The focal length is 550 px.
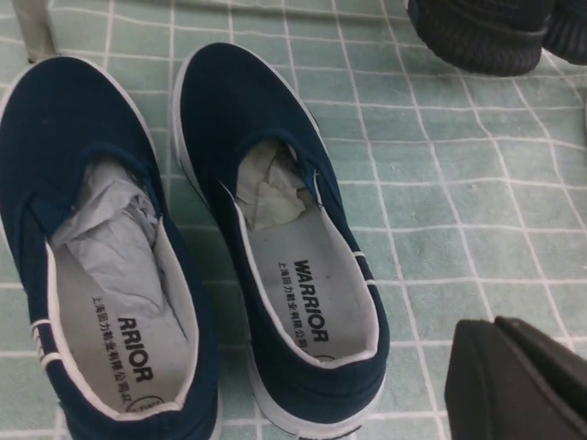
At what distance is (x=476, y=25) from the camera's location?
34.9 centimetres

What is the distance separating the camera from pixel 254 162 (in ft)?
1.030

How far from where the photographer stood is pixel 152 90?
1.337 feet

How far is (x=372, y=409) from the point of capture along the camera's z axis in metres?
0.290

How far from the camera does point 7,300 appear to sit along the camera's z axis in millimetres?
295

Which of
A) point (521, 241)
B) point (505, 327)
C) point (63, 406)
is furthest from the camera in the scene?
point (521, 241)

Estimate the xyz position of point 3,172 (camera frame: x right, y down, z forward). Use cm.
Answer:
(-15.6, -2.6, 29.5)

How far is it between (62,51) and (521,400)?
0.417 meters

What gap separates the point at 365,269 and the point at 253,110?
106mm

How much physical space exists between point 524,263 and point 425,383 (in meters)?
0.117

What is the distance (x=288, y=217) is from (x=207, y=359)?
122mm

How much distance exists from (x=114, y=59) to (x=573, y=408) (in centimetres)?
40.7

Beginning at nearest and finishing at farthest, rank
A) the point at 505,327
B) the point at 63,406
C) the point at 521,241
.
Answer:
the point at 505,327, the point at 63,406, the point at 521,241

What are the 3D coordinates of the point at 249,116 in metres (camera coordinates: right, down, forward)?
(-0.023, -0.055, 0.293)

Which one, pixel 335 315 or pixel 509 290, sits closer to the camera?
pixel 335 315

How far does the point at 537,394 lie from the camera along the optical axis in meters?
0.091

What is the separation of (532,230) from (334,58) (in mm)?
208

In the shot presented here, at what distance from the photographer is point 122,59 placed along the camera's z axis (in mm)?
422

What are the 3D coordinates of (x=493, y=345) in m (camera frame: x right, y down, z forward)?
(0.037, 0.023, 0.104)

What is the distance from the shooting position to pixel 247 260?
26.3cm

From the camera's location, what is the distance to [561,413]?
8.7 centimetres

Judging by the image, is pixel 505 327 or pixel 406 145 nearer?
pixel 505 327

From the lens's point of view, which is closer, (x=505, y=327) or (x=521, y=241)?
(x=505, y=327)
